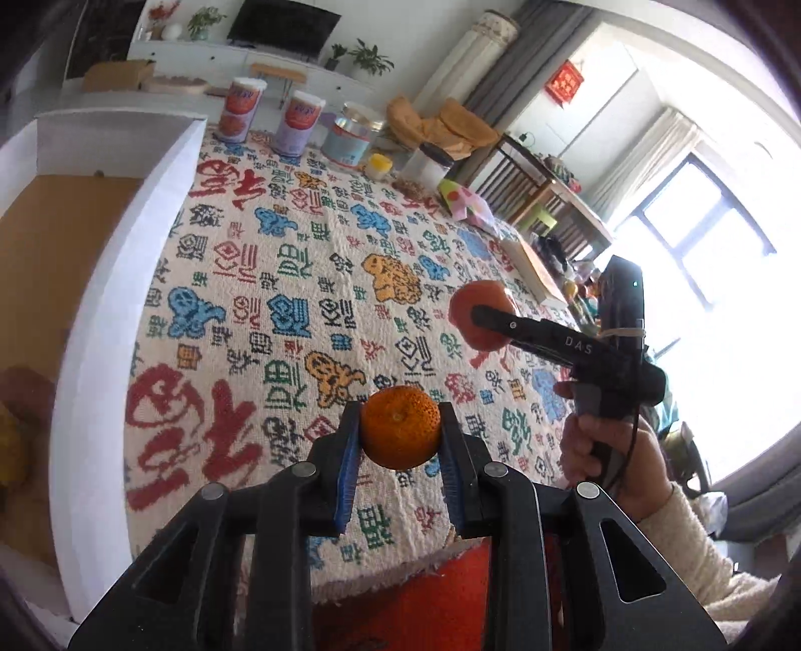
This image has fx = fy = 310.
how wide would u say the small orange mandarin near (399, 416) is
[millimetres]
Somewhere near 29mm.
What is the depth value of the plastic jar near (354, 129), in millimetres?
It's roughly 469mm from the lens.
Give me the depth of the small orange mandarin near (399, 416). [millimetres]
Roughly 106mm from the viewpoint.
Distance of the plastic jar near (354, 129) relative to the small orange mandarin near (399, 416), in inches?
roughly 21.3in
